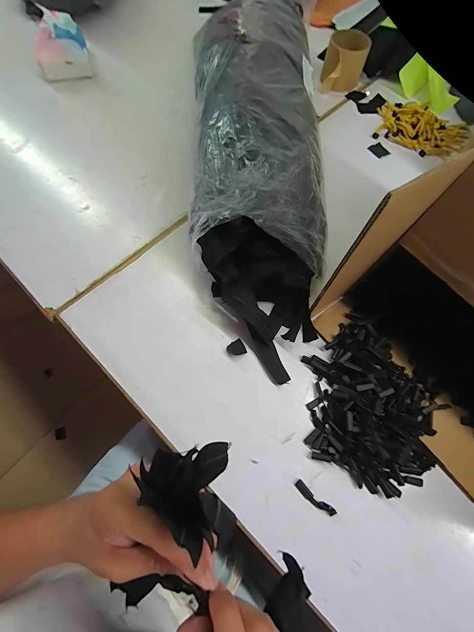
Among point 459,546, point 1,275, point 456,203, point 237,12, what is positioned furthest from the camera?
point 1,275

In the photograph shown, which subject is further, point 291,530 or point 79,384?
point 79,384

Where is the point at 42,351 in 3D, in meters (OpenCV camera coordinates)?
(-0.761, 0.138, 1.200)

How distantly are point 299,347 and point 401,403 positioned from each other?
0.15 meters

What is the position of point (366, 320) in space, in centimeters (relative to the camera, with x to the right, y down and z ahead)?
(18.3, 0.6, 43.2)

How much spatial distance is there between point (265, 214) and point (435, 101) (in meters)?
0.65

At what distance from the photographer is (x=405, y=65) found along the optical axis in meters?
0.65

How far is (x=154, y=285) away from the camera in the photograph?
1.551 ft

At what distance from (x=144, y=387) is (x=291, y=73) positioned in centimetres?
55.2

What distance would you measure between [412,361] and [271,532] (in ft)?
0.95

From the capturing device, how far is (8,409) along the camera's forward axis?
117.0 cm

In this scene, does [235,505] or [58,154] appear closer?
[235,505]

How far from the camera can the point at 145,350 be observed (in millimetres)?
433

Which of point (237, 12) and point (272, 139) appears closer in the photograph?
point (272, 139)

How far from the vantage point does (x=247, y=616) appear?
0.586 feet

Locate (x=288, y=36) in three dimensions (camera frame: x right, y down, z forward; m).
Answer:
(0.091, -0.497, 0.546)

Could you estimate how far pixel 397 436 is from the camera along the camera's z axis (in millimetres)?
388

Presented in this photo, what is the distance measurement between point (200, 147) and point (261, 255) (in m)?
0.17

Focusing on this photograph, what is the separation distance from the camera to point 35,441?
1.10 meters

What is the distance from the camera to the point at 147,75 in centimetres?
68.0

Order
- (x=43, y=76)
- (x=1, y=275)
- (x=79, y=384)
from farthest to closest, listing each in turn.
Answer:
(x=1, y=275) > (x=79, y=384) > (x=43, y=76)

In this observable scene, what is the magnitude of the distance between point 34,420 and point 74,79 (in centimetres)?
110.7

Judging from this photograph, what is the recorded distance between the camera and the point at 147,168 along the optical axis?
1.843 feet
